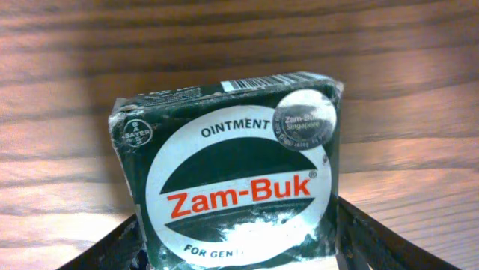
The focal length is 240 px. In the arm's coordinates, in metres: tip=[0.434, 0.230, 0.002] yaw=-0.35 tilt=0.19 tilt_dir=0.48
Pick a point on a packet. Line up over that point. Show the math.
Packet: pixel (227, 145)
Spot straight below the gripper: (236, 223)
Error right in the image ≈ -0.006 m
Error up in the image ≈ 0.038 m
Image right, in the arm's axes = (cos(yaw), sin(yaw)) = (cos(-0.35), sin(-0.35)) = (0.939, -0.343)
Image up, in the arm's axes = (-sin(yaw), cos(yaw)) = (0.343, 0.939)
Move = error right × image right + error up × image up = -0.006 × (0.939, -0.343) + 0.038 × (0.343, 0.939) = (0.007, 0.038) m
Target = tip + move = (0.434, 0.230) + (0.007, 0.038) = (0.441, 0.268) m
Length of the move = √(0.007² + 0.038²) = 0.039 m
Lined up already (within 0.02 m)? 0.039 ≥ 0.02, so no
